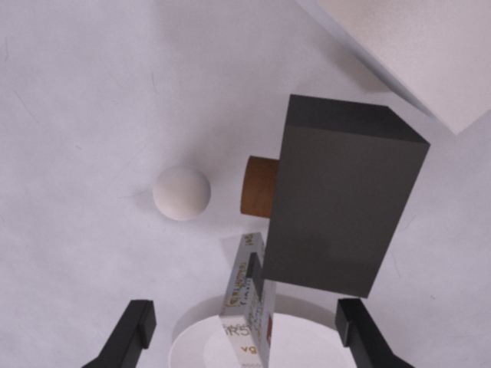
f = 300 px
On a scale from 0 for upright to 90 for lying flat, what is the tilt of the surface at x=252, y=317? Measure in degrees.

0

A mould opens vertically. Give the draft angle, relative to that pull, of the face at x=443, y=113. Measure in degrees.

89

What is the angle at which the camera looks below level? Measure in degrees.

61

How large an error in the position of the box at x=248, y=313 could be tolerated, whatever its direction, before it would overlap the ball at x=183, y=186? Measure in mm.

42

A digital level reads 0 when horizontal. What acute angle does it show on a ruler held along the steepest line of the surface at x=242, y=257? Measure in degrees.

90

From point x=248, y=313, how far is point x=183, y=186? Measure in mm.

90

